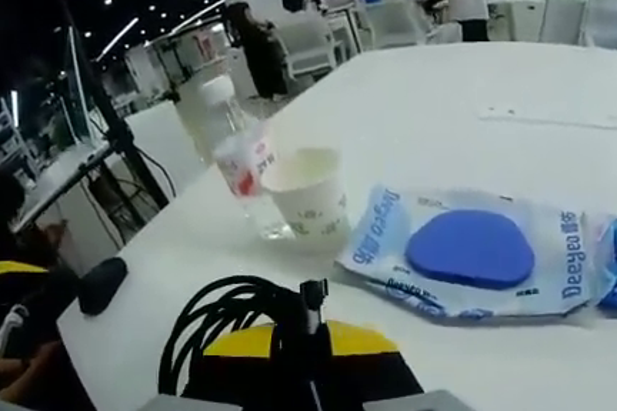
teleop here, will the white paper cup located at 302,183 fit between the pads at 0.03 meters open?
No

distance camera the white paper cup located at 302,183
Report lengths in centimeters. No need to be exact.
I'd estimate 25 centimeters.

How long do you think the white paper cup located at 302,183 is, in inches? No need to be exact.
I'd guess 3 inches.

